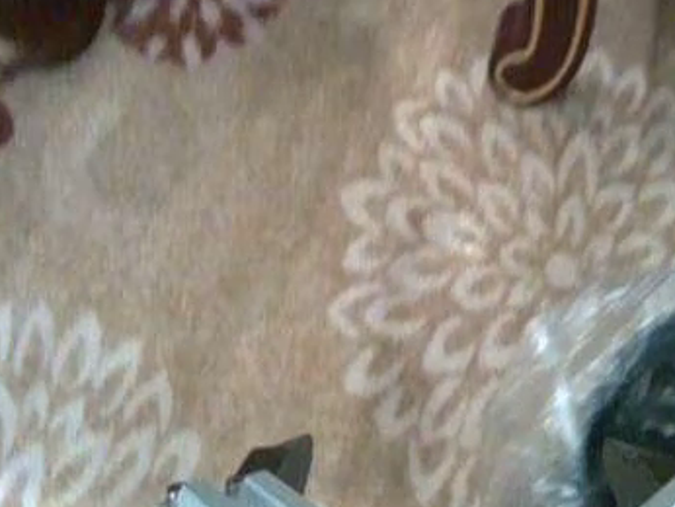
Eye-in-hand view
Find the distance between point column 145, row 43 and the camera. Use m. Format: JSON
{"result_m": 0.774}
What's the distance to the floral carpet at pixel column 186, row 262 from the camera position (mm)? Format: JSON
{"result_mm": 669}
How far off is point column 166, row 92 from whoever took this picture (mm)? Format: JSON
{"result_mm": 748}
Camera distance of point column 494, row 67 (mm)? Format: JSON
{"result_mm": 724}
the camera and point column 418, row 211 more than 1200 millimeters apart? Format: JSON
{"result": false}
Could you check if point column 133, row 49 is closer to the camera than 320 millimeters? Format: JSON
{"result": false}
